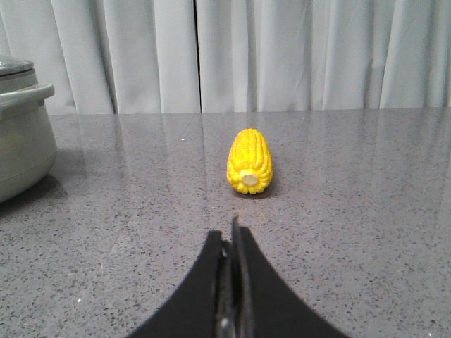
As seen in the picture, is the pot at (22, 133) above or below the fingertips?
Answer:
above
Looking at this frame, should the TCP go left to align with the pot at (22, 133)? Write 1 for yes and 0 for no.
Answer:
1
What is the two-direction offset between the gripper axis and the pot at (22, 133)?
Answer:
left: 21.6 cm / down: 3.1 cm
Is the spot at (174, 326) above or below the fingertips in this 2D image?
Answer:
below
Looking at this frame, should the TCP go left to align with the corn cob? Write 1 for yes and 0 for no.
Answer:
0
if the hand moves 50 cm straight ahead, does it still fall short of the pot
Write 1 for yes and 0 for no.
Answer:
0
